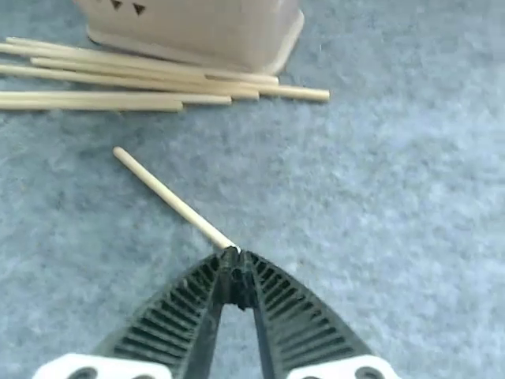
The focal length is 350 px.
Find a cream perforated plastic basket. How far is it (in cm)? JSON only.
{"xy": [249, 35], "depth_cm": 19.5}
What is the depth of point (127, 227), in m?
0.179
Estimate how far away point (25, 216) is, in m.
0.185
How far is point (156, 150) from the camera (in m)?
0.199
